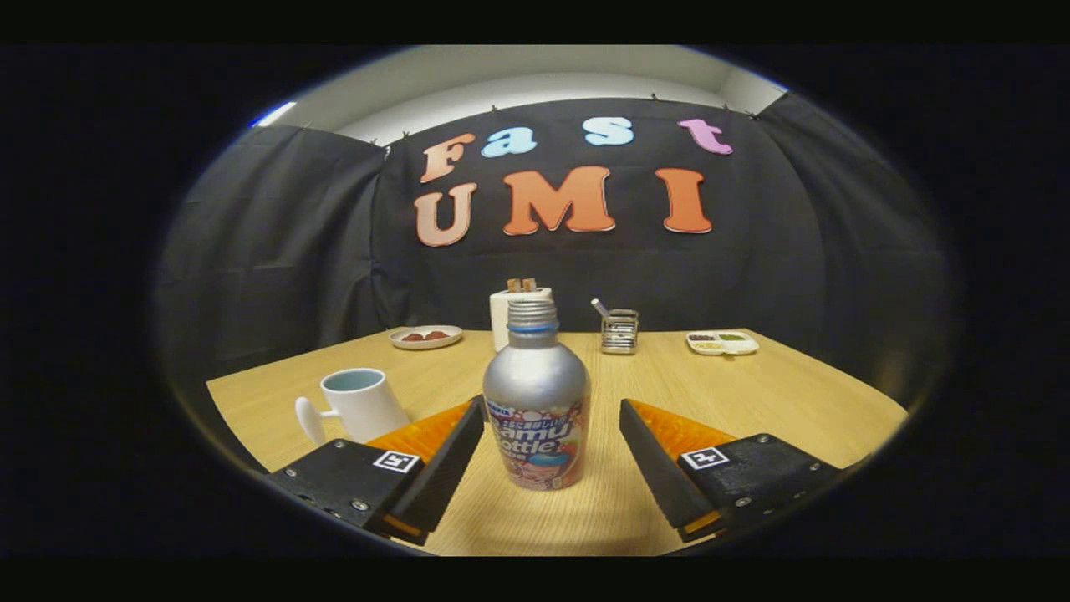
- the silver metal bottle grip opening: 70 millimeters
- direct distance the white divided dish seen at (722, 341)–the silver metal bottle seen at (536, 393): 625 millimeters
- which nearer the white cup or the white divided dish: the white cup
